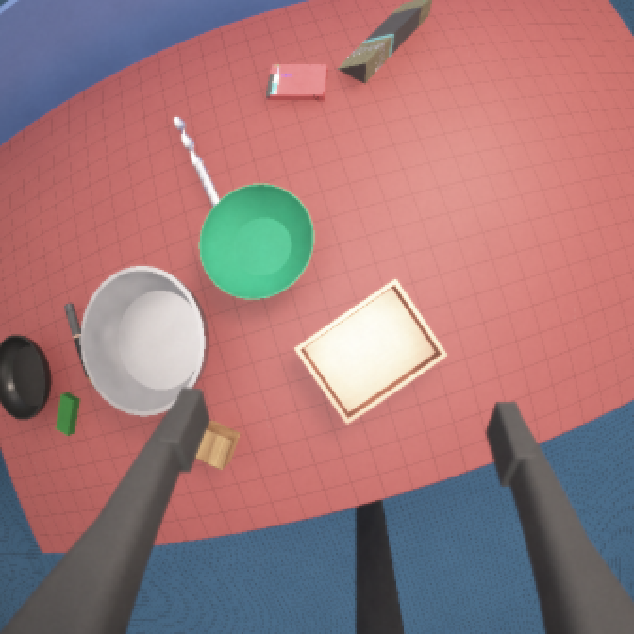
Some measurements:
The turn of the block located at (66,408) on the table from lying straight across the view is 72°.
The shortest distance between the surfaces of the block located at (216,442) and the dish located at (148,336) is 31 mm.
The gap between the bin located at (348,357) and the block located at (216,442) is 102 mm.
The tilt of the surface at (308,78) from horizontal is 0°.
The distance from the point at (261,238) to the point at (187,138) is 152 mm.
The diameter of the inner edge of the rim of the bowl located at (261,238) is 110 mm.
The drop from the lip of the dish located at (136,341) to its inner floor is 46 mm.
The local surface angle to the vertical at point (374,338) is 90°.
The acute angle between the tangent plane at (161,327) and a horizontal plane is 0°.
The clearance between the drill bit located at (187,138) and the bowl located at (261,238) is 17 mm.
